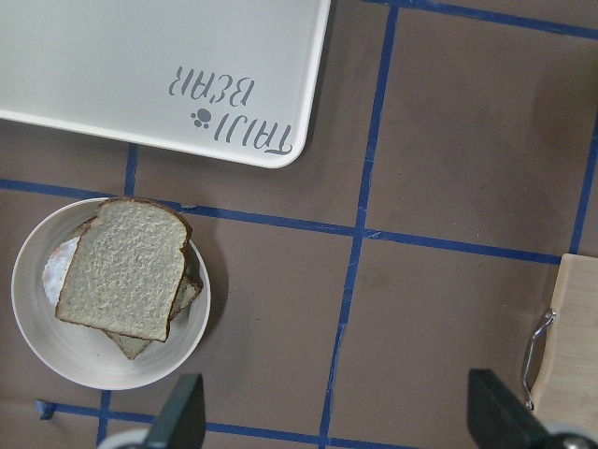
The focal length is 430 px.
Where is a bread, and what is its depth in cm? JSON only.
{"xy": [125, 271], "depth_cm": 42.2}
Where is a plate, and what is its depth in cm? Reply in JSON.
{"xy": [78, 351], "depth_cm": 46.3}
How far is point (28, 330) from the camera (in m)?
0.443
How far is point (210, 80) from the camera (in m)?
0.441
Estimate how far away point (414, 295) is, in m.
0.472
